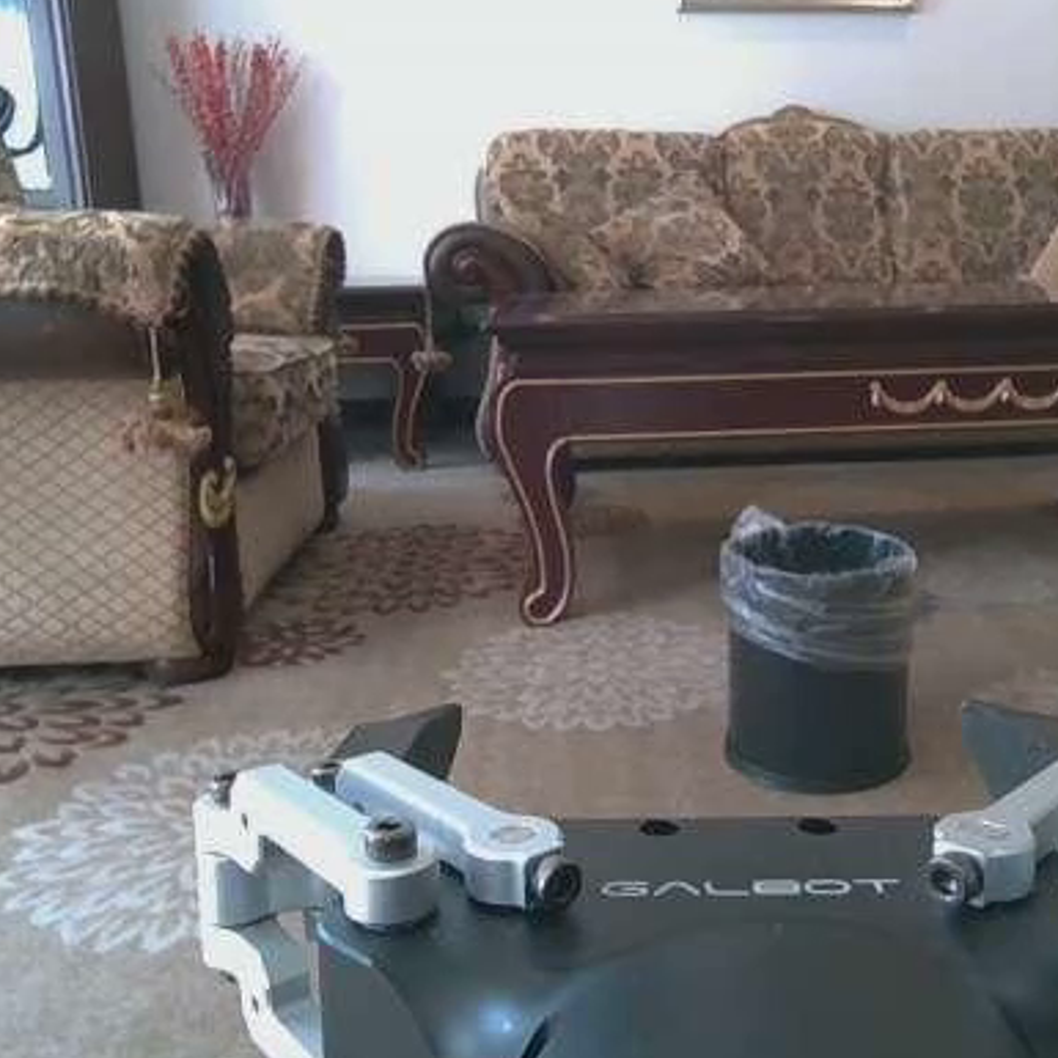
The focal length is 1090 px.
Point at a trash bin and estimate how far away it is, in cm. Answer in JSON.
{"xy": [823, 597], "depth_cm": 118.4}
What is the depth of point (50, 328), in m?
1.31
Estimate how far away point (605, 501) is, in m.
2.63
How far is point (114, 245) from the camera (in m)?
1.31
